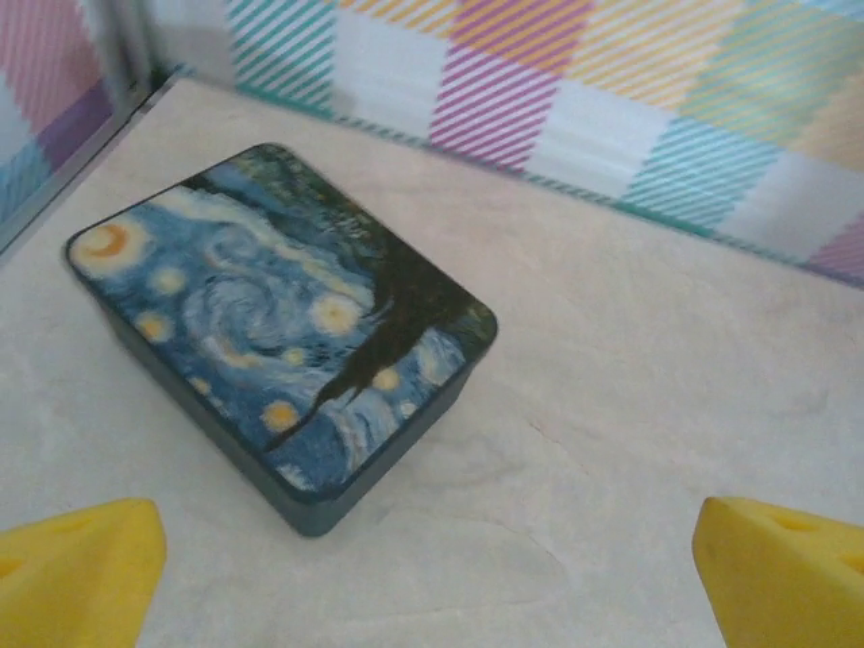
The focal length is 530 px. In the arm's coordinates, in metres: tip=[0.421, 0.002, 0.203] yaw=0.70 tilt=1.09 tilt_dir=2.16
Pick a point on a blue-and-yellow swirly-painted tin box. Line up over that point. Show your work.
Blue-and-yellow swirly-painted tin box: pixel (277, 358)
Where the gripper would land: (346, 637)
Offset right in the picture ~ -0.042 m
Offset up in the picture ~ 0.097 m
Picture right, in the arm's axes = (cos(yaw), sin(yaw)) = (cos(0.70), sin(0.70)) = (0.765, 0.644)
Picture up, in the arm's axes = (-sin(yaw), cos(yaw)) = (-0.644, 0.765)
Move = offset right * picture right + offset up * picture up = -0.042 * (0.765, 0.644) + 0.097 * (-0.644, 0.765) = (-0.095, 0.047) m
New position = tip + move = (0.421, 0.002) + (-0.095, 0.047) = (0.326, 0.049) m
Distance to move = sqrt((-0.095)**2 + 0.047**2) = 0.106 m
Lined up before the move (within 0.02 m)? 0.106 >= 0.02, so no
